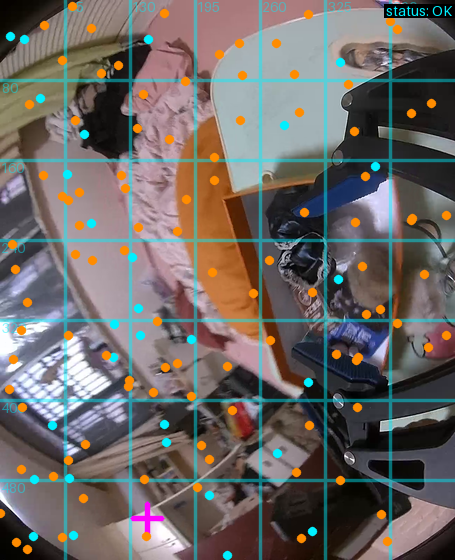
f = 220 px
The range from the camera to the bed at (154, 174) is 607 millimetres.
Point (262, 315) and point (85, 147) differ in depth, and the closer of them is point (262, 315).
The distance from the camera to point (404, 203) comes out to 126 millimetres.
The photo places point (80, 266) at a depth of 1068 millimetres.
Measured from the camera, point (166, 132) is 466 millimetres away.
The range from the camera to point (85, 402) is 1342 millimetres.
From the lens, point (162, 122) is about 445 millimetres away.
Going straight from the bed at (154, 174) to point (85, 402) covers 1951 millimetres.
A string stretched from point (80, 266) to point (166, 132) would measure 1029 millimetres.
